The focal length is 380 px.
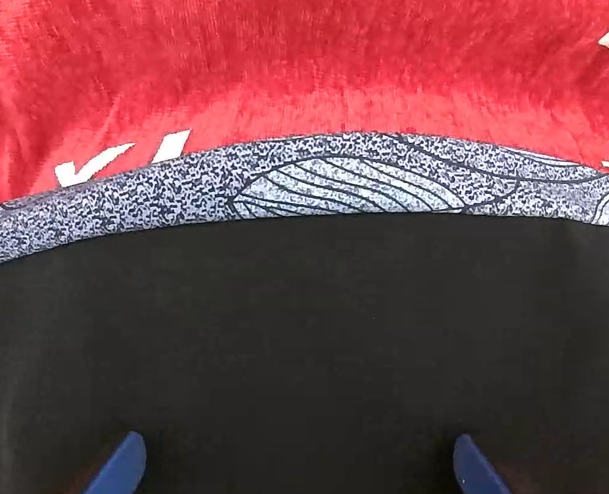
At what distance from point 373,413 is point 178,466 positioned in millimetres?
67

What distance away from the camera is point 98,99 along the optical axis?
0.520ft

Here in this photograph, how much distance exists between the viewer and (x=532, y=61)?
155 mm

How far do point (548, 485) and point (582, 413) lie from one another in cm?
3.2

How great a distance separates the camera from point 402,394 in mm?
111

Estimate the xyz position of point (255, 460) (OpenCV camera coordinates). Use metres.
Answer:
(-0.016, 0.067, 0.104)

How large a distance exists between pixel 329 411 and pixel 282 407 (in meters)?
0.015

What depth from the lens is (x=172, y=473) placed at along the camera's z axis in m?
0.101

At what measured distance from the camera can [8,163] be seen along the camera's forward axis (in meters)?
0.153

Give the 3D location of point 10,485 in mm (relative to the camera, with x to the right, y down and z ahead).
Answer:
(-116, 85, 90)

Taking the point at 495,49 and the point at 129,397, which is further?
the point at 495,49

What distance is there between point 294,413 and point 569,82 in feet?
0.710

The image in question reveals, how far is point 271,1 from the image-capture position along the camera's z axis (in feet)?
0.451

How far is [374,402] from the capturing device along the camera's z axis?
110 mm

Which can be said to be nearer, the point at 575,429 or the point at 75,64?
the point at 575,429

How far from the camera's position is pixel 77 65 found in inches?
5.71

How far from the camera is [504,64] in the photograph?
0.154 m

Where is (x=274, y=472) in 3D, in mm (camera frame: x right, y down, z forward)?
(-9, 70, 102)

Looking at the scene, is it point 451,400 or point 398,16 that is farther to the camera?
point 398,16

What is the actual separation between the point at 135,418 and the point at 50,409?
0.128 feet
